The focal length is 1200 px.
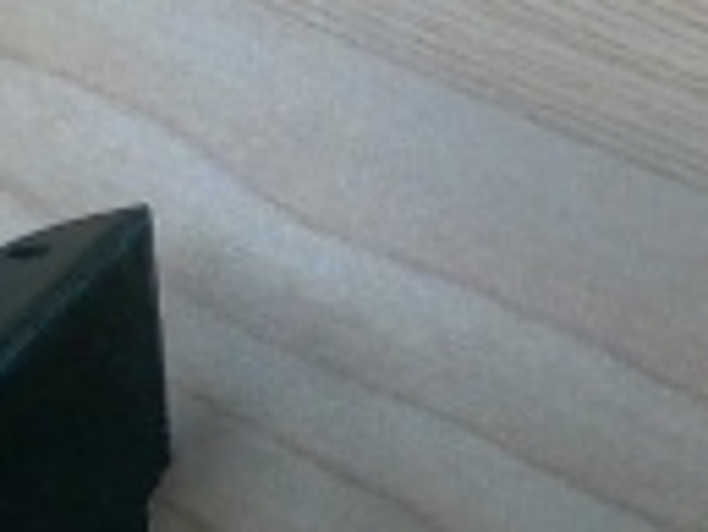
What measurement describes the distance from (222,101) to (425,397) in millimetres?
37

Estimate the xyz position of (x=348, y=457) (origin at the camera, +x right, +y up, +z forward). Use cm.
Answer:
(0.0, -1.6, 10.3)

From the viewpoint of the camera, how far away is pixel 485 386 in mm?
104

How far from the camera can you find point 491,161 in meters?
0.114

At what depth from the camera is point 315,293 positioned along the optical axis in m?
0.110

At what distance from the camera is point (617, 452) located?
3.95 inches

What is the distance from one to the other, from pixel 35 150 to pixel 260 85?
0.023 meters

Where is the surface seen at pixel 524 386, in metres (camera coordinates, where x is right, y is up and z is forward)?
(0.015, -0.011, 0.104)

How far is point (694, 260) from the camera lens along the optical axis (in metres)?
0.107

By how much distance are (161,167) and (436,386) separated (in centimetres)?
3.5

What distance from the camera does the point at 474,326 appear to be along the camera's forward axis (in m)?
0.107

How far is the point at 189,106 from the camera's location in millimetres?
121

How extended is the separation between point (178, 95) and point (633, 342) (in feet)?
0.169

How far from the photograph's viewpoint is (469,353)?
0.348 feet

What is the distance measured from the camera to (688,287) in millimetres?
106

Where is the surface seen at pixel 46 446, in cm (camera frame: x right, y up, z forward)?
(-1.8, -1.1, 7.6)

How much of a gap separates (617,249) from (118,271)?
46mm
